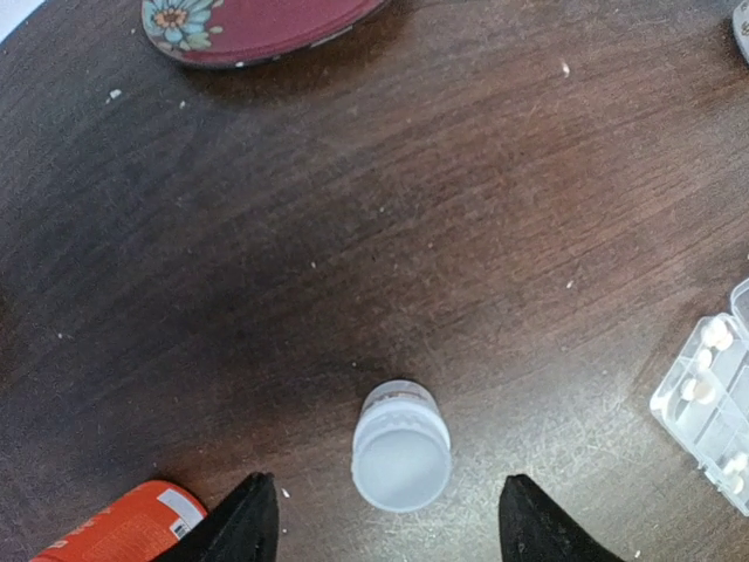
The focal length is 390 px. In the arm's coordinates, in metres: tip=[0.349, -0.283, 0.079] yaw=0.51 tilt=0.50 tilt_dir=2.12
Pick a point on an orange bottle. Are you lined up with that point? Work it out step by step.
Orange bottle: pixel (144, 523)
Spot straight below the gripper: (390, 479)
Offset right in the image ≈ -0.100 m
Offset up in the image ≈ -0.040 m
Image right, in the arm's axes = (cos(yaw), sin(yaw)) = (cos(0.51), sin(0.51)) = (0.873, 0.488)
Image up, in the arm's axes = (-sin(yaw), cos(yaw)) = (-0.488, 0.873)
Move = offset right × image right + offset up × image up = -0.100 × (0.873, 0.488) + (-0.040) × (-0.488, 0.873) = (-0.068, -0.084) m
Goal = tip + move = (0.349, -0.283) + (-0.068, -0.084) = (0.281, -0.367) m
Distance to move = √((-0.068)² + (-0.084)²) = 0.108 m
Lined up (within 0.02 m)? 0.108 ≥ 0.02, so no
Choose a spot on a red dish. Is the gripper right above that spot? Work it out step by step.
Red dish: pixel (222, 34)
Spot straight below the gripper: (390, 479)
Offset right in the image ≈ -0.089 m
Offset up in the image ≈ 0.193 m
Image right, in the arm's axes = (cos(yaw), sin(yaw)) = (cos(0.51), sin(0.51)) = (0.873, 0.488)
Image up, in the arm's axes = (-sin(yaw), cos(yaw)) = (-0.488, 0.873)
Move = offset right × image right + offset up × image up = -0.089 × (0.873, 0.488) + 0.193 × (-0.488, 0.873) = (-0.172, 0.125) m
Goal = tip + move = (0.349, -0.283) + (-0.172, 0.125) = (0.177, -0.158) m
Distance to move = √((-0.172)² + 0.125²) = 0.213 m
Lined up (within 0.02 m)? 0.213 ≥ 0.02, so no
